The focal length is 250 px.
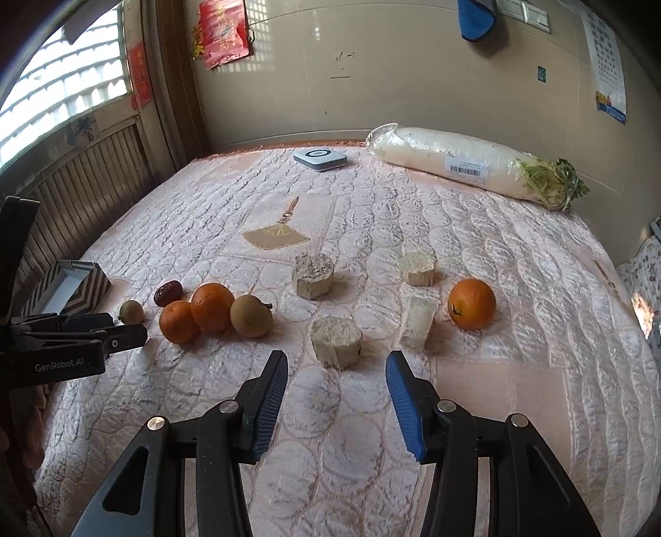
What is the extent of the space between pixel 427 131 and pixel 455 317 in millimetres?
285

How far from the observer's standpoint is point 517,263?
189mm

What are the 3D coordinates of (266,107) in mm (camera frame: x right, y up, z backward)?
(-193, 546, -581)

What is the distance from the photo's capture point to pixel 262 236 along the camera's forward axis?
24.6 cm

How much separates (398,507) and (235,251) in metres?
0.242

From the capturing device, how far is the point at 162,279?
219mm

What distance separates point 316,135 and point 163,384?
2.341ft

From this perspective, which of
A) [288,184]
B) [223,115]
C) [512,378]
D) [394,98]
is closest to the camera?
[512,378]

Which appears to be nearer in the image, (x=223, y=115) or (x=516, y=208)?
(x=516, y=208)

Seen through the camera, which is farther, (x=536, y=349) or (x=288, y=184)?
(x=288, y=184)

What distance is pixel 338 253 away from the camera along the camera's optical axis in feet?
0.708

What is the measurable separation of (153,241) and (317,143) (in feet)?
1.281

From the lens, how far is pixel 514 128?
454mm

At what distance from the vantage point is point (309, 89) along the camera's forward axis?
1.737ft

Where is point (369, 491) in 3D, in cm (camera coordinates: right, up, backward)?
(1.8, -9.6, -9.5)

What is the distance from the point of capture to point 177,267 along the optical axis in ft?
0.747

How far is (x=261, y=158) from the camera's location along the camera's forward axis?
44.0cm

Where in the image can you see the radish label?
(467, 167)
